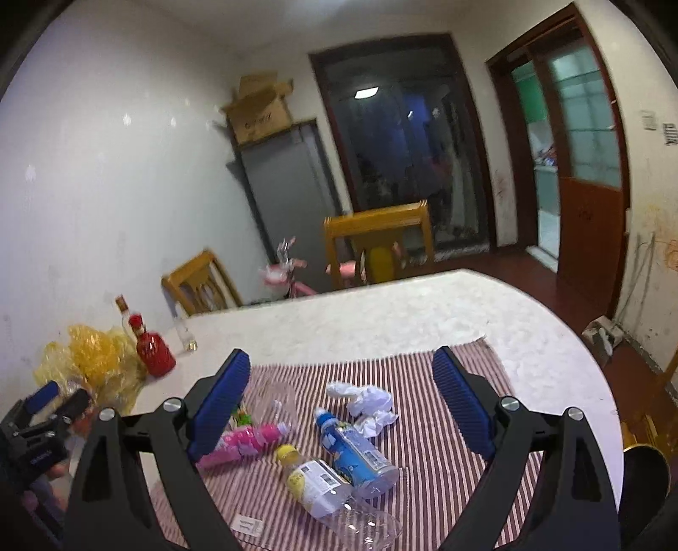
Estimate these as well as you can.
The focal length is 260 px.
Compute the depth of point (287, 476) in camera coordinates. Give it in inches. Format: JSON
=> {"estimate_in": 10.0}
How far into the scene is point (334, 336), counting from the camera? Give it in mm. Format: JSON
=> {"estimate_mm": 606}
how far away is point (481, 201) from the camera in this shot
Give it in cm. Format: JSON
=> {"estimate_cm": 245.9}
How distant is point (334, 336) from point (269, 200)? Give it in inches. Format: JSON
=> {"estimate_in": 59.8}
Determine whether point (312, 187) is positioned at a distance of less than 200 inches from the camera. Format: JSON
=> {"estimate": true}
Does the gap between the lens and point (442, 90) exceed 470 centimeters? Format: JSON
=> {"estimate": false}
